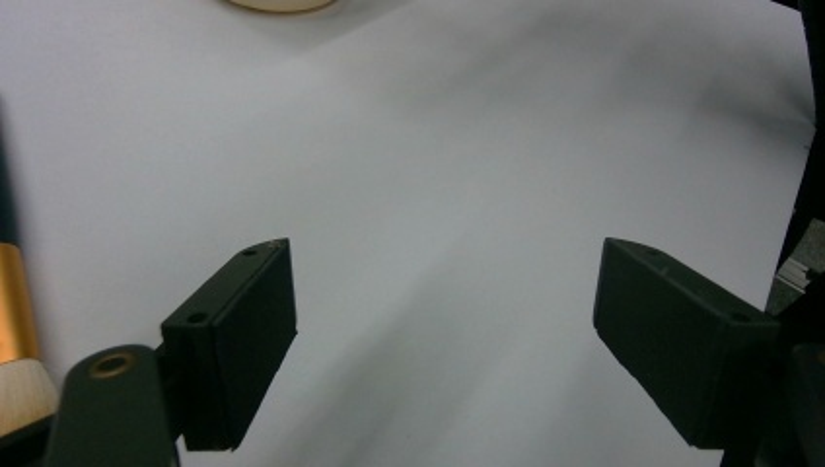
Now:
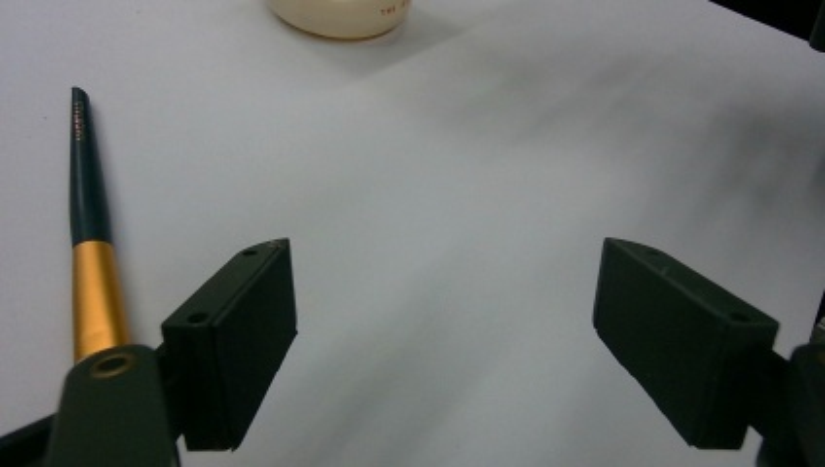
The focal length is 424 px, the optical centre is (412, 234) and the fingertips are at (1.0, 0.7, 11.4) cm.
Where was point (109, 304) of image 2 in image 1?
[13, 312]
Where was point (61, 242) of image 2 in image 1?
out of view
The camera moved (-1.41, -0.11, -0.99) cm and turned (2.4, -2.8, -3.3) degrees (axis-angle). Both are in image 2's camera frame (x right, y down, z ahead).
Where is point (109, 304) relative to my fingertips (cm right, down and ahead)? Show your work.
Match in image 1: (13, 312)
Lens distortion: small
With the camera's turn undone = (13, 312) rotated by (-2.4, 2.8, 3.3) degrees = (44, 305)
Shift in x = 44 - 109 = -65 px
Pixels from centre = 44 - 412 = -368 px
Depth = (focal length * move right - pixels from centre * move ahead) / shift = (424 * (-1.41) - (-368) * (-0.99)) / (-65) = (-597.84 - 364.32) / (-65) = -962.16 / (-65) = 14.8 cm
Right of the camera = (x - centre x) * depth / focal length = (109 - 412) * 14.8 / 424 = -10.6 cm
Down from the camera = (y - centre y) * depth / focal length = (304 - 234) * 14.8 / 424 = 2.4 cm
From the fingertips = (right, down, depth) - fingertips = (-10.6, 2.4, 14.8) - (1.0, 0.7, 11.4) = (-11.6, 1.7, 3.4) cm
Between the fingers? no
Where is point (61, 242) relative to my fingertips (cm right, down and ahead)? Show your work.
Match in image 1: out of view, so can't triangulate
Estimated depth: about 16.3 cm
Right of the camera: about -13.7 cm
Down from the camera: about 0.3 cm
From the fingertips = (right, down, depth) - fingertips = (-13.7, 0.3, 16.3) - (1.0, 0.7, 11.4) = (-14.7, -0.4, 4.9) cm
Between the fingers? no
